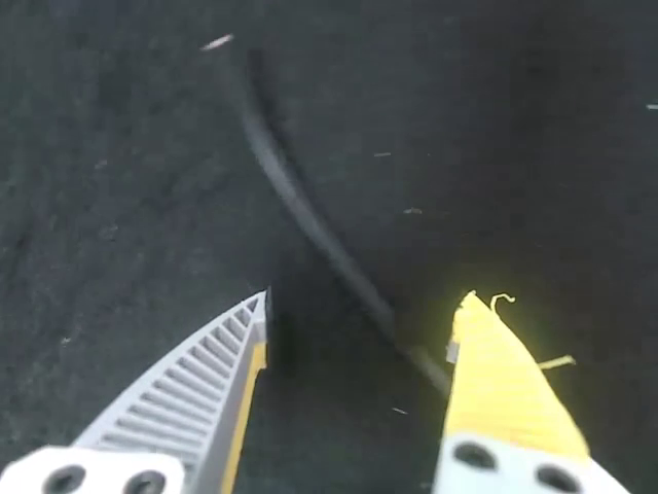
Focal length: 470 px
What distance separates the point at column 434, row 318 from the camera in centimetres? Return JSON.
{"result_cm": 13.5}
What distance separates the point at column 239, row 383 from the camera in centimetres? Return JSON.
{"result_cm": 9.7}
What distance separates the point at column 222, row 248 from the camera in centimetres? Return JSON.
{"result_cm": 12.8}
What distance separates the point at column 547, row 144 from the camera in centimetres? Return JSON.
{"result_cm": 13.9}
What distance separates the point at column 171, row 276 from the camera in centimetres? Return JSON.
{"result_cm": 12.7}
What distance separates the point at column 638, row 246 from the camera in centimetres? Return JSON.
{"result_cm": 14.1}
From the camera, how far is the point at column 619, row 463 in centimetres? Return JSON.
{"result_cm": 14.1}
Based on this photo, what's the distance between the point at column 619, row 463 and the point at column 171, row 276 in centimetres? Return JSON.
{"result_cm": 14.4}
